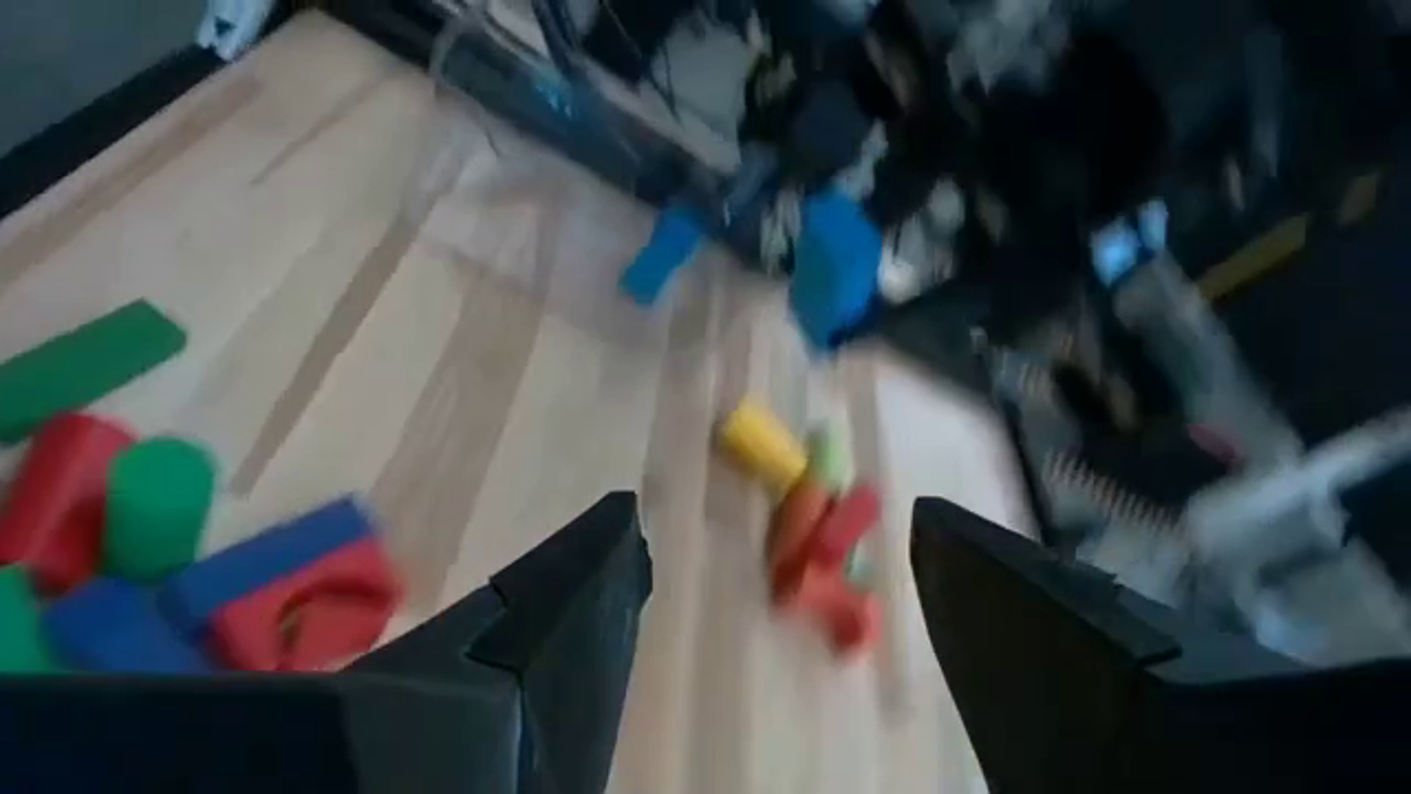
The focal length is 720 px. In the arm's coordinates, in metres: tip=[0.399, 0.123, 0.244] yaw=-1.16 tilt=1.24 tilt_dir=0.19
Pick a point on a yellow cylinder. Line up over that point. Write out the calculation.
Yellow cylinder: at (761, 444)
Spot straight below the gripper: below the image
Error right in the image ≈ 0.159 m
Error up in the image ≈ 0.267 m
Image right, in the arm's axes = (cos(yaw), sin(yaw)) = (cos(-1.16), sin(-1.16)) = (0.399, -0.917)
Image up, in the arm's axes = (-sin(yaw), cos(yaw)) = (0.917, 0.399)
Move = error right × image right + error up × image up = 0.159 × (0.399, -0.917) + 0.267 × (0.917, 0.399) = (0.308, -0.039) m
Goal = tip + move = (0.399, 0.123) + (0.308, -0.039) = (0.707, 0.084) m
Length of the move = √(0.308² + (-0.039)²) = 0.310 m
Lined up before moving (within 0.02 m)? 0.310 ≥ 0.02, so no
